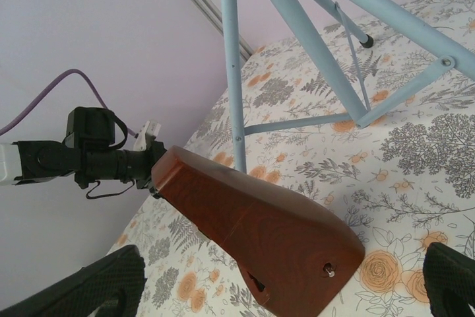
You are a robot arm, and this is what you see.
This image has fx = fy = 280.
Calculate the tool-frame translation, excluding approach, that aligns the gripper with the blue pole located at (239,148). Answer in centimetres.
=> left: 5.3, down: 5.1
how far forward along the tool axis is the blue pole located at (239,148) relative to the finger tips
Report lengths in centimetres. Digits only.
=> 21.7
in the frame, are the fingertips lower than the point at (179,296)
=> no
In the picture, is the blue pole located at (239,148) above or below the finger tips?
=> above
